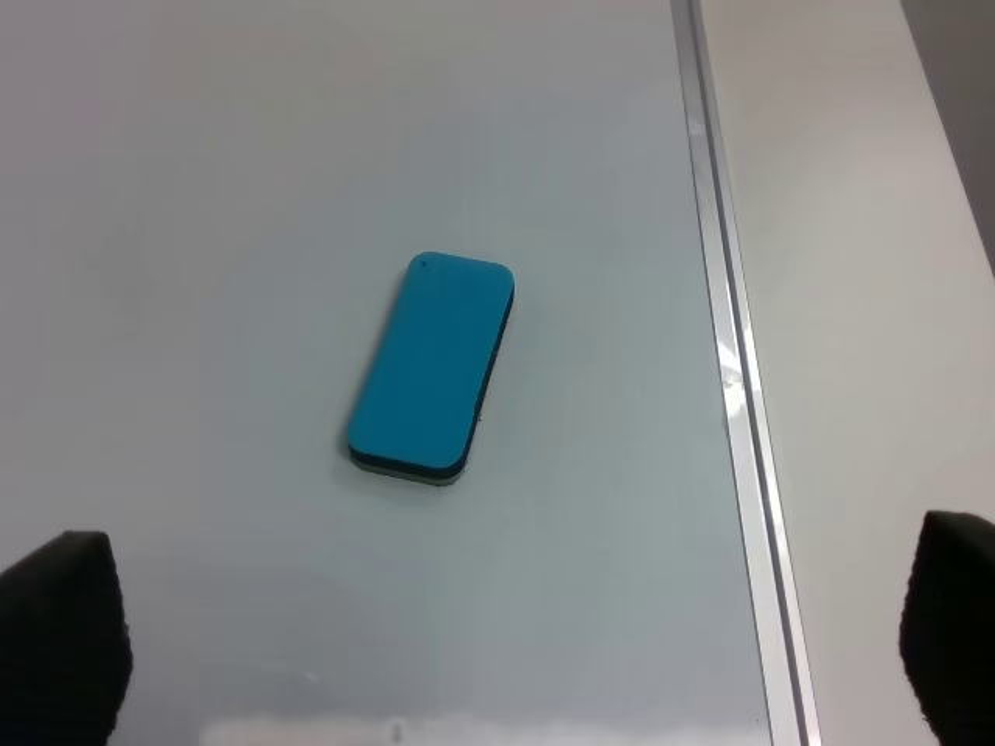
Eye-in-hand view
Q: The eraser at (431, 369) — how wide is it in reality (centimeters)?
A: 5.1 cm
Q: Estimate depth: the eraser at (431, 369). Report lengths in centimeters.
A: 40.5 cm
